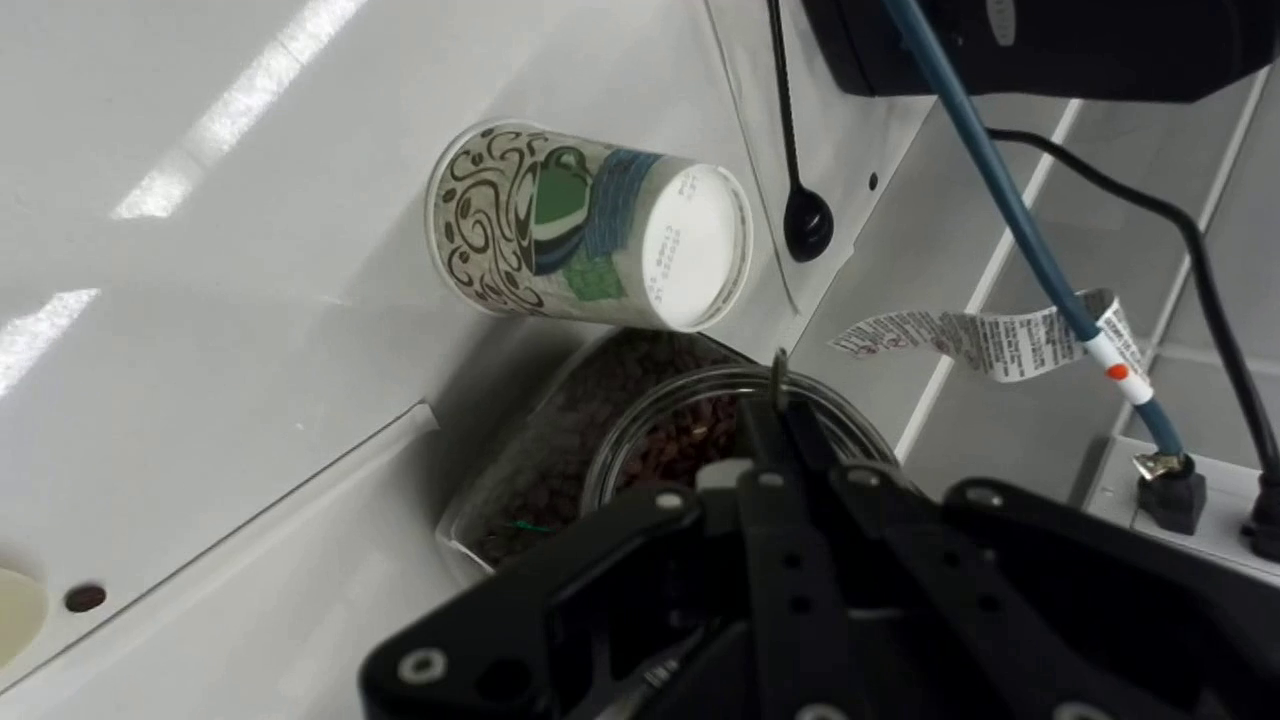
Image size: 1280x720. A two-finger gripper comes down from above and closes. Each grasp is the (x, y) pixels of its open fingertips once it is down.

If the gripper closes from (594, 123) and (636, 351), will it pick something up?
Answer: Yes

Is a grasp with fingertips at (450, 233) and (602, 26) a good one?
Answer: No

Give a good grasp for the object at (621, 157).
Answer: [[607, 346], [643, 123]]

